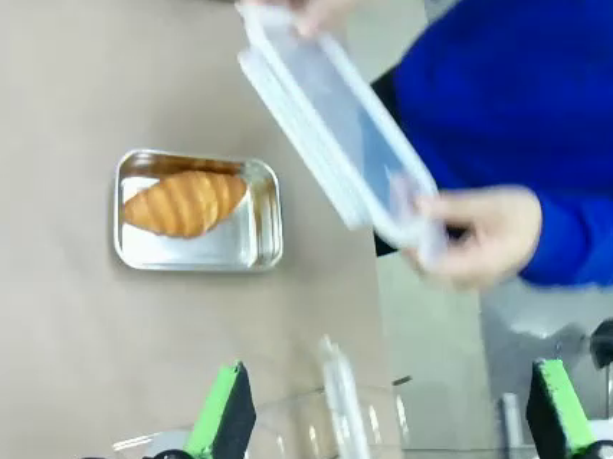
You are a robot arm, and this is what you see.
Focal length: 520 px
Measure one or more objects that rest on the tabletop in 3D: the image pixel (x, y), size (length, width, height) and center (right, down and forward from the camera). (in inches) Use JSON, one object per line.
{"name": "metal tray", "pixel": [251, 241], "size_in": [7.5, 5.1, 1.6], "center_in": [-4.8, -0.6, 22.8]}

